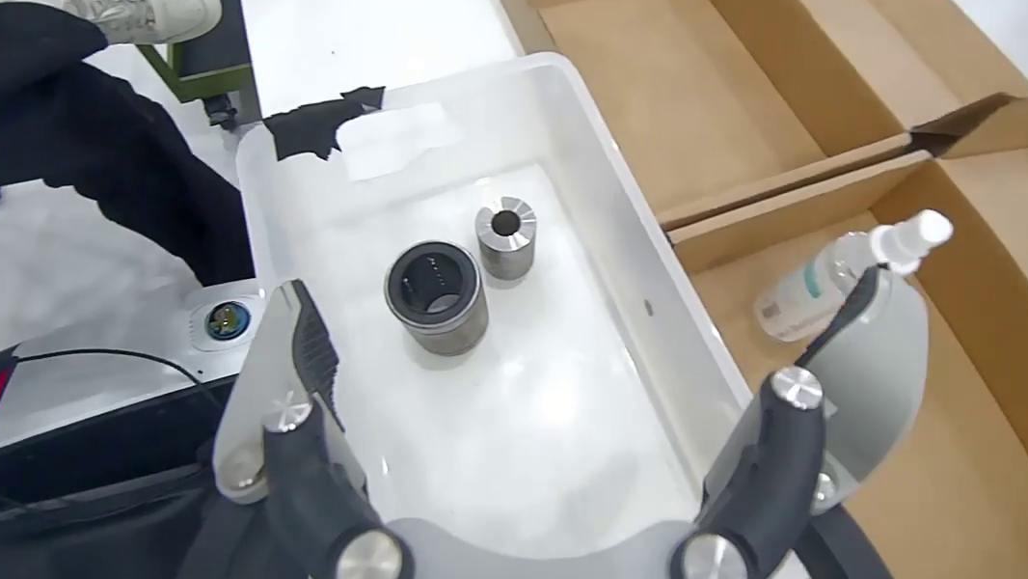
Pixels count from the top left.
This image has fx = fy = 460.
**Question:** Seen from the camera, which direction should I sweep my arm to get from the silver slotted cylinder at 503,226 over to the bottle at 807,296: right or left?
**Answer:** right

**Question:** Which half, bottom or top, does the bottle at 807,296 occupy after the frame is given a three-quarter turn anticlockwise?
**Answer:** bottom

